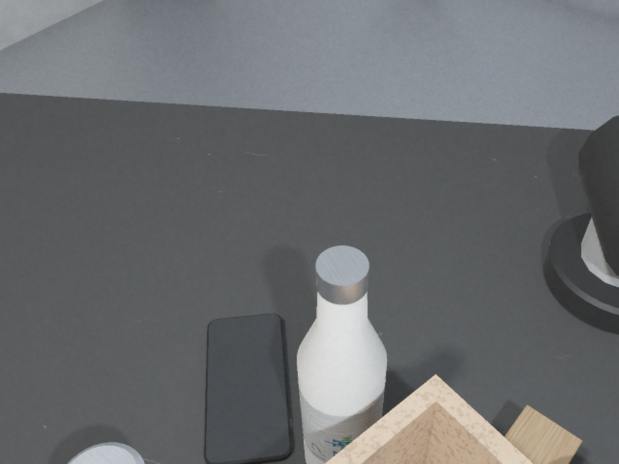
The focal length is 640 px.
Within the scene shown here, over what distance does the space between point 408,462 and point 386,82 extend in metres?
2.101

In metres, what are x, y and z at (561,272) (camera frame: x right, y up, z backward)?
(0.243, -0.039, -0.603)

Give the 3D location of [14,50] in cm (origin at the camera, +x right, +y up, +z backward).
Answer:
(-116.8, 71.8, -259.2)

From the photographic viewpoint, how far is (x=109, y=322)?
2.047ft

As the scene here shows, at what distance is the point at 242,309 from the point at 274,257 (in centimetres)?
7.4

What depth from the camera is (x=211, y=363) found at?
1.892ft

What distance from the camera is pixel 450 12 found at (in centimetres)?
274.1

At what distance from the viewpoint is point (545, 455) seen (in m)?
0.452

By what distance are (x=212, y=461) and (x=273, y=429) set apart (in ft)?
0.177

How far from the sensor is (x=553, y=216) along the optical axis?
2.313 feet

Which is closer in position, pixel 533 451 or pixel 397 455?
pixel 397 455

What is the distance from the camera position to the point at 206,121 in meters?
0.850

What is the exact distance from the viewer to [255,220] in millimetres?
715

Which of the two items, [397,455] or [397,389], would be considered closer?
[397,455]

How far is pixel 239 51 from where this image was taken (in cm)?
254.7

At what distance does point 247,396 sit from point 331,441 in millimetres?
126
